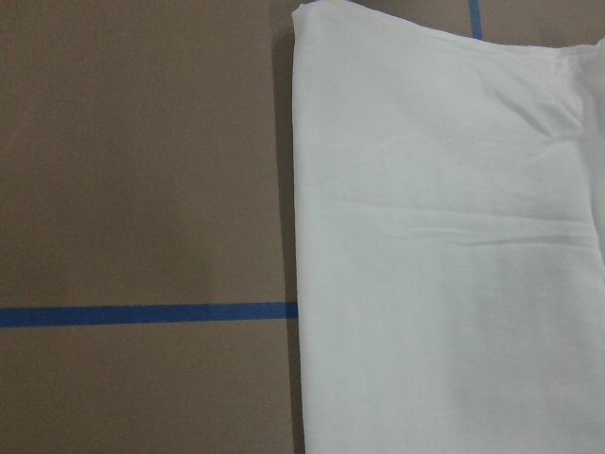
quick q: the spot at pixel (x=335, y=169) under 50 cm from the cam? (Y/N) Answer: Y
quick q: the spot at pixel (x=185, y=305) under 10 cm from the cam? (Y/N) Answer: N
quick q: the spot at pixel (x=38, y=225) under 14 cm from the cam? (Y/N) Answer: N
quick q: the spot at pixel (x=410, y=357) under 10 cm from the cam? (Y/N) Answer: N
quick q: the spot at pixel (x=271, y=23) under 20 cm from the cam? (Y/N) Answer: N
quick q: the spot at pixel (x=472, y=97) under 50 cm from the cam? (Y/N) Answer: Y
